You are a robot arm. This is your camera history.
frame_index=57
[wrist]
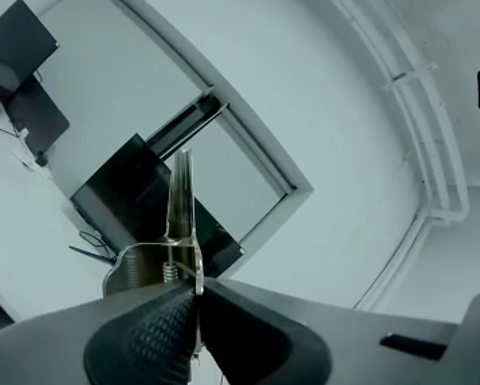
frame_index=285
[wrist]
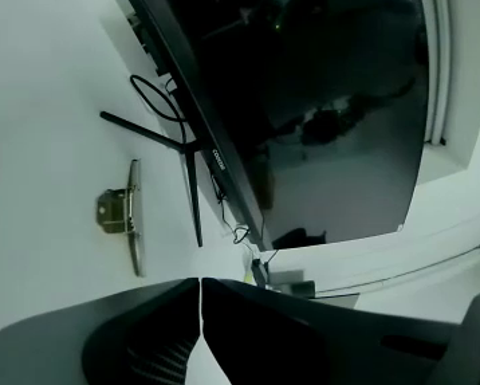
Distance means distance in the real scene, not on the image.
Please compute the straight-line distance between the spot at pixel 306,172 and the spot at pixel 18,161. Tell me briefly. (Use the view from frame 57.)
approx 1.449 metres

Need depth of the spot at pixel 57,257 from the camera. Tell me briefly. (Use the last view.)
Estimated at 0.145 metres.

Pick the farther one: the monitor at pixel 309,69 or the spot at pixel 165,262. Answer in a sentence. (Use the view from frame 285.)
It would be the spot at pixel 165,262.

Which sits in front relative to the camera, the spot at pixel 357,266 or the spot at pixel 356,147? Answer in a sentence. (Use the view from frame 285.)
I'd say the spot at pixel 356,147.

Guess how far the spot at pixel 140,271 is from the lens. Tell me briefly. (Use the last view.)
Close to 0.244 metres.

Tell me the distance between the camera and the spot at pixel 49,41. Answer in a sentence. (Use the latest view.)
It's about 0.144 metres away.

